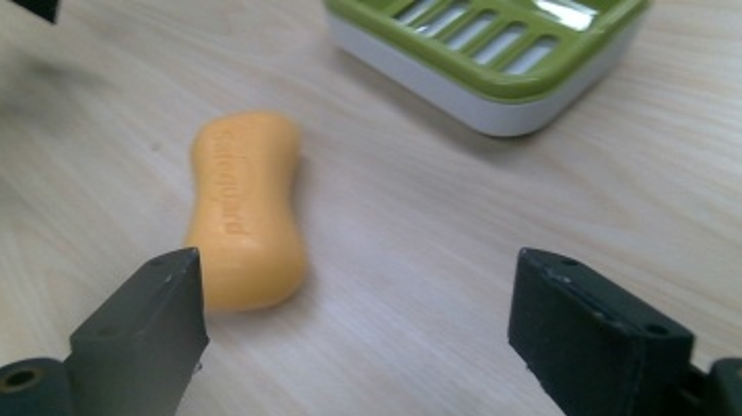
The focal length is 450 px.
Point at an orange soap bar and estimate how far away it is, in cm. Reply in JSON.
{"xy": [244, 235], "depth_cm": 16.1}
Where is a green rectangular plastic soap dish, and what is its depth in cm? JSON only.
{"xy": [499, 58], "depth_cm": 21.1}
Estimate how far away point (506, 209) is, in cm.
18.1
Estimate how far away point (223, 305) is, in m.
0.16
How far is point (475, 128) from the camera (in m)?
0.19
